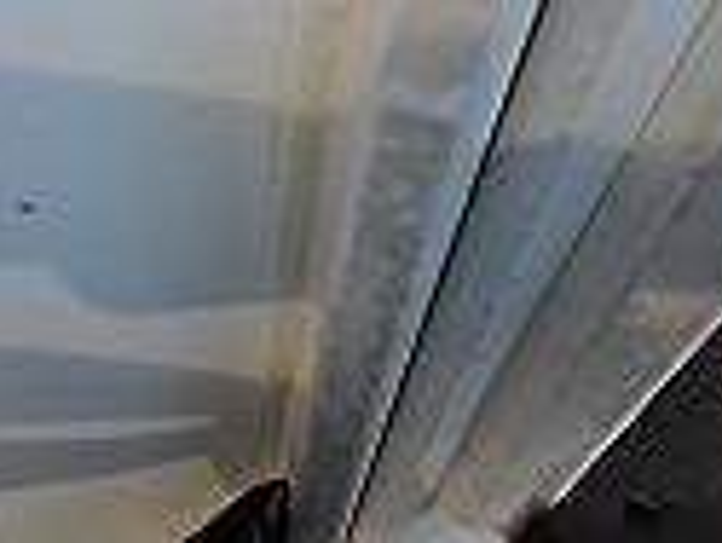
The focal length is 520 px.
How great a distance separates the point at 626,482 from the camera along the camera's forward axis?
121.6cm

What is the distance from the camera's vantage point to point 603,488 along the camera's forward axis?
3.888 ft

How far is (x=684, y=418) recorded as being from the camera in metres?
1.41

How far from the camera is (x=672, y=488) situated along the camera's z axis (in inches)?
48.79

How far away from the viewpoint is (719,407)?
145.4 centimetres

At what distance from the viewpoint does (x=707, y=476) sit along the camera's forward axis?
127.6 cm

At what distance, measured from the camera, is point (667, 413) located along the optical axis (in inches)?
55.71
